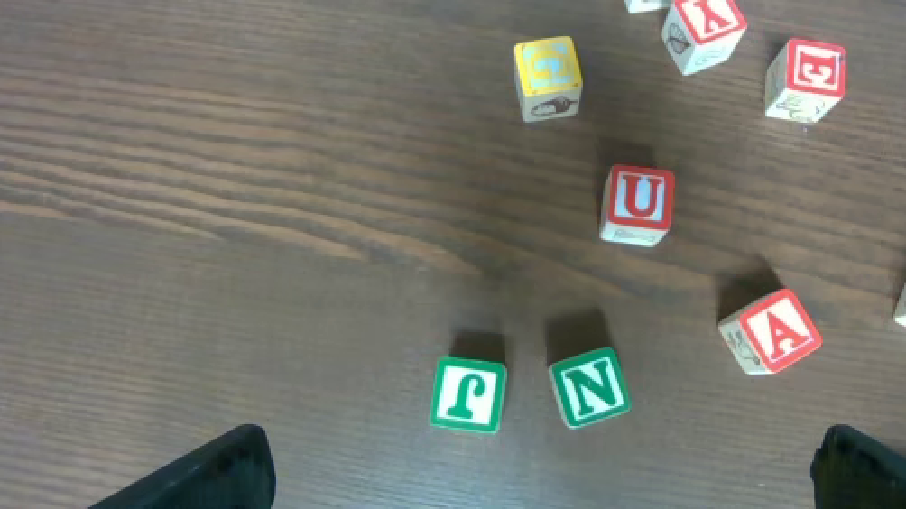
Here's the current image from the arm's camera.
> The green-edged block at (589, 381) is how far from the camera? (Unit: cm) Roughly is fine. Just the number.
26
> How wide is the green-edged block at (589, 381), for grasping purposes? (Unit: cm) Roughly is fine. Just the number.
3
